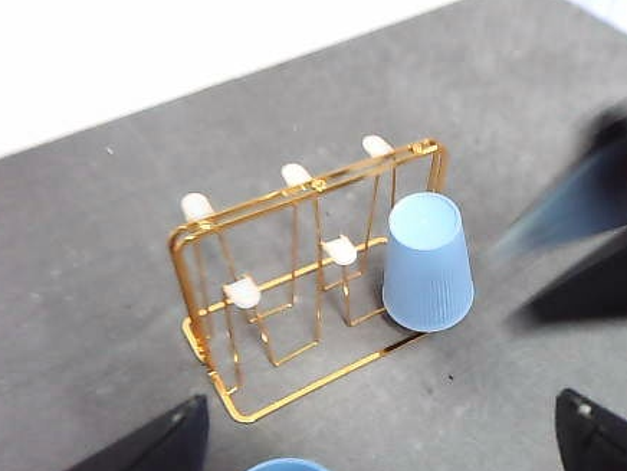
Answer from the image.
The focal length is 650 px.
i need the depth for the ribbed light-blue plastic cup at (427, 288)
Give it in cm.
52.7 centimetres or so.
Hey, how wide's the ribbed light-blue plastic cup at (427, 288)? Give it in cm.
Just about 6.7 centimetres.
